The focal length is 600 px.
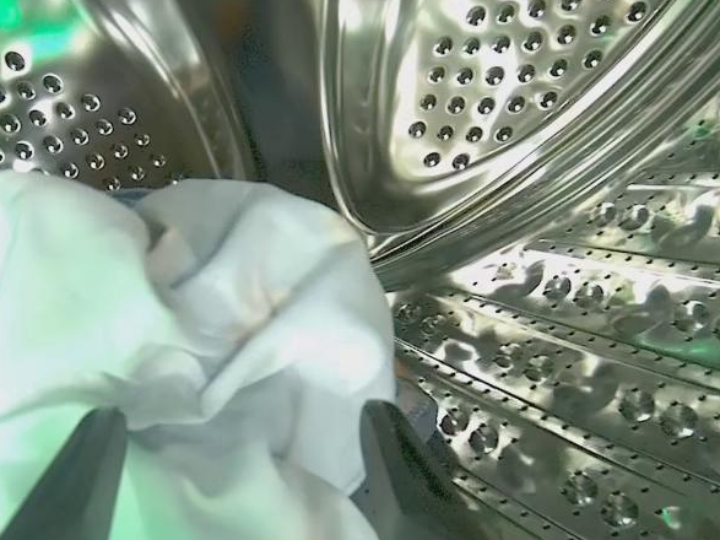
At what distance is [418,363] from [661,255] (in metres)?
0.118

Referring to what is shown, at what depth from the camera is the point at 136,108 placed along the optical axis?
0.253 m

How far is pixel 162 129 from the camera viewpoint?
0.853 ft

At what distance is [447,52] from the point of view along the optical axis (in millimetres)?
273

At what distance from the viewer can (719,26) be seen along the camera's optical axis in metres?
0.273

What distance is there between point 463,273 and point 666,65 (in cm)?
12.7

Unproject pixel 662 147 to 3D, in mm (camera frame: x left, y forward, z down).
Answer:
(-131, 291, -53)

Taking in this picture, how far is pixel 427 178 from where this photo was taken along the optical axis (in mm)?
311

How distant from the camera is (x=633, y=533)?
0.699 feet

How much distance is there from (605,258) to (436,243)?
80mm

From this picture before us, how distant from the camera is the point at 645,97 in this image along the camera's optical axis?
292 mm

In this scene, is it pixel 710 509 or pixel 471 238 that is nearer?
pixel 710 509

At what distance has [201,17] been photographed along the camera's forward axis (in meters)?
0.226

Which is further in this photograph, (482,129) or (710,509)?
(482,129)

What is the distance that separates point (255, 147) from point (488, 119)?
4.37 inches

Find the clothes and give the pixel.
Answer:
(114, 343)

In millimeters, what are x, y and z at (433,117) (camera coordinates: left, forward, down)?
(-32, 292, -70)
